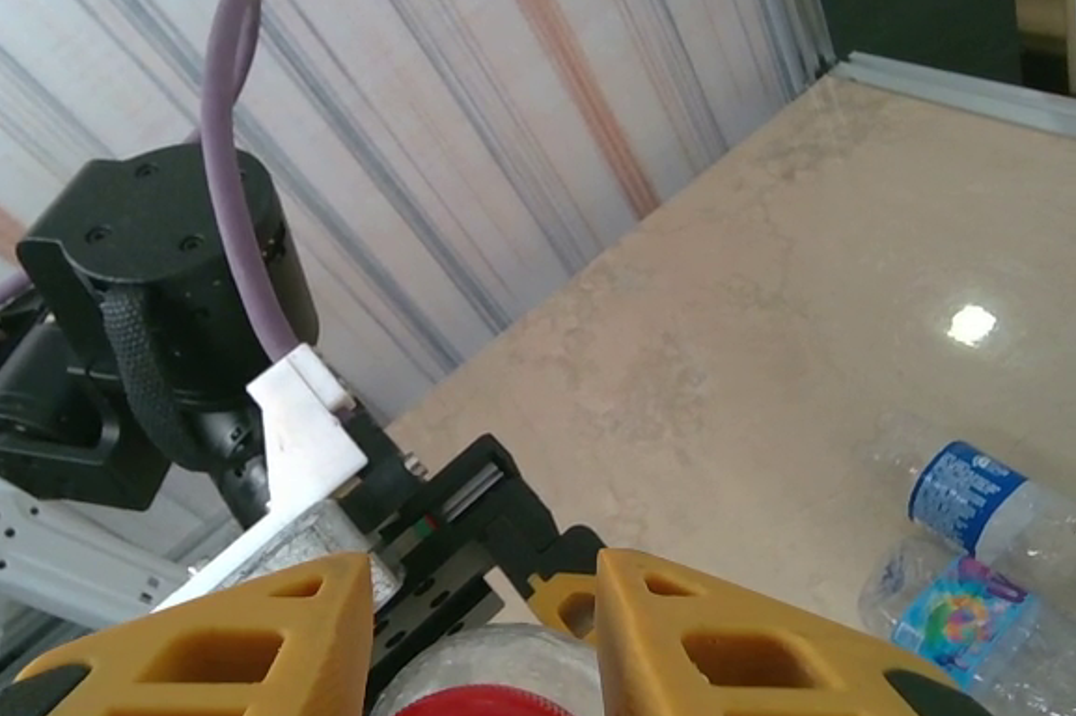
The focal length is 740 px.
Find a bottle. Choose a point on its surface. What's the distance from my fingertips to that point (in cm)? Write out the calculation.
Where the fingertips would meet: pixel (485, 582), depth ≈ 9.4 cm
Bottle: pixel (1020, 528), depth ≈ 38.8 cm
Ahead = object depth − fingertip depth = 38.8 − 9.4 = 29.4 cm
Right of the fingertips ≈ 28.7 cm
Down from the fingertips ≈ 7.8 cm
Total distance = √(ahead² + right² + down²) = √(29.4² + 28.7² + 7.8²) = 41.8 cm
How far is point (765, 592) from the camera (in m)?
0.48
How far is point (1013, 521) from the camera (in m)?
0.39
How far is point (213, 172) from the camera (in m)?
0.18
